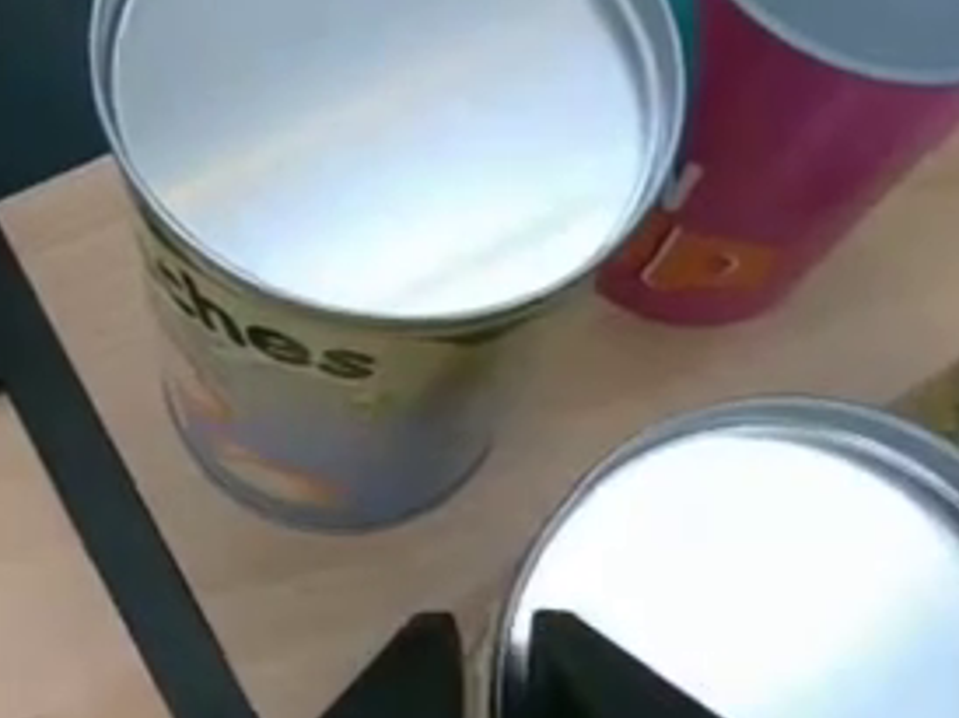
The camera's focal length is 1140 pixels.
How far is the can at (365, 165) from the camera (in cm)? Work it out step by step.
Real span ≈ 6.2 cm
Endpoints: (145, 218), (679, 91)
Span in the image = sqrt((679 - 145)^2 + (218 - 91)^2) = 549 px
Depth = focal length * real span / span in the image = 1140 * 6.2 / 549 = 12.9 cm
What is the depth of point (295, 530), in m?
0.21
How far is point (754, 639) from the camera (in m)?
0.11
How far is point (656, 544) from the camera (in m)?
0.11
